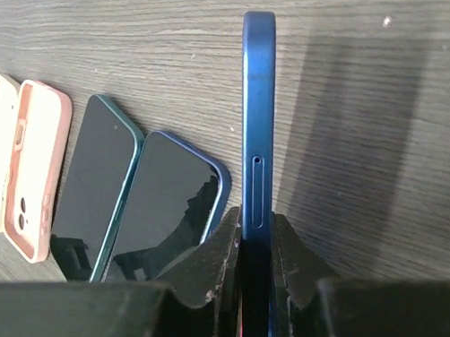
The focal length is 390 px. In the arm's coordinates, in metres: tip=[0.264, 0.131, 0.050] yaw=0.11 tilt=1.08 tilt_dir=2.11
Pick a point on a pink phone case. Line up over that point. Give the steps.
Pink phone case: pixel (45, 115)
Going straight down, the gripper lands at: (306, 215)
Offset right in the picture ~ -0.257 m
Offset up in the picture ~ 0.077 m
Picture right, in the arm's axes = (cos(yaw), sin(yaw)) = (cos(0.11), sin(0.11)) = (0.994, 0.110)
Picture up, in the arm's axes = (-sin(yaw), cos(yaw)) = (-0.110, 0.994)
Move = offset right * picture right + offset up * picture up = -0.257 * (0.994, 0.110) + 0.077 * (-0.110, 0.994) = (-0.264, 0.048) m
Goal = tip + move = (0.264, 0.131) + (-0.264, 0.048) = (0.000, 0.179) m
Distance to move = sqrt((-0.264)**2 + 0.048**2) = 0.268 m
Lined up before moving (within 0.02 m)? 0.268 >= 0.02, so no
